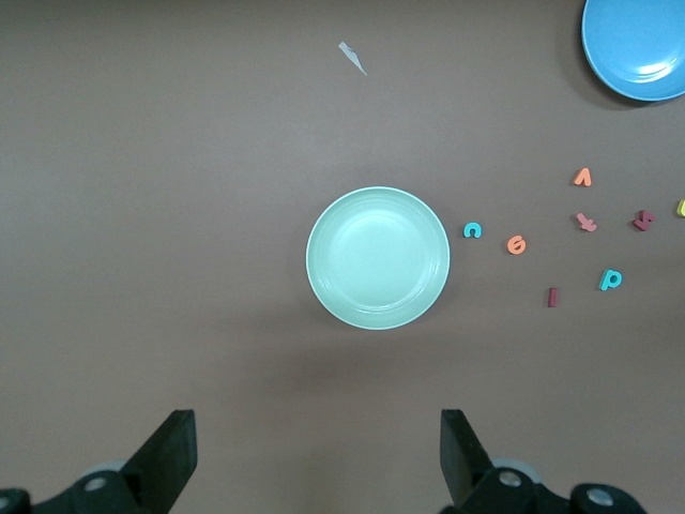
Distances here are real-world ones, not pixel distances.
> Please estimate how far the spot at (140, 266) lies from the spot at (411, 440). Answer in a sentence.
The actual distance between the spot at (140, 266) and the spot at (411, 440) is close to 0.476 m.
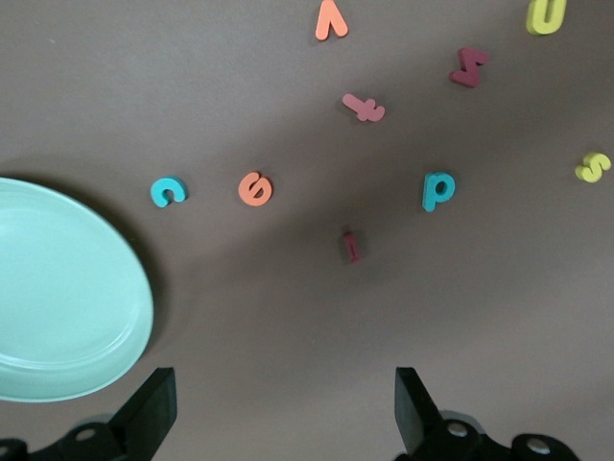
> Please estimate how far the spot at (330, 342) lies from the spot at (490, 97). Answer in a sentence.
The actual distance between the spot at (330, 342) and the spot at (490, 97) is close to 0.255 m.
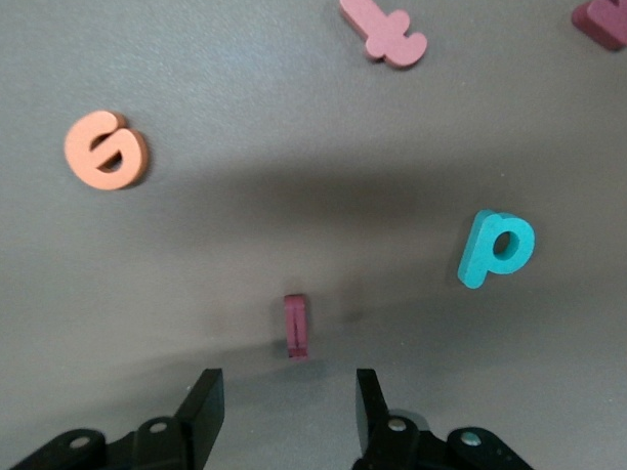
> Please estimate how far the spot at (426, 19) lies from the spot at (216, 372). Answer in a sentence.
The actual distance between the spot at (426, 19) and the spot at (216, 372) is close to 0.152 m.
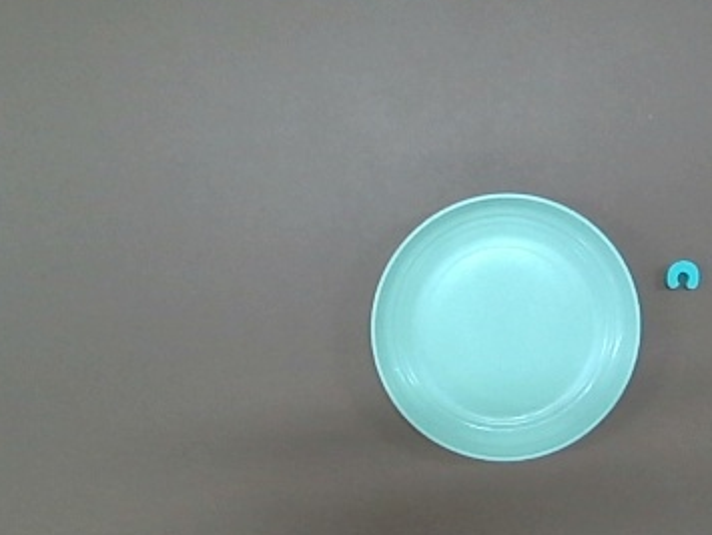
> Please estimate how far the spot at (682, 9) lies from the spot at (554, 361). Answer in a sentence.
The actual distance between the spot at (682, 9) and the spot at (554, 361) is close to 0.277 m.
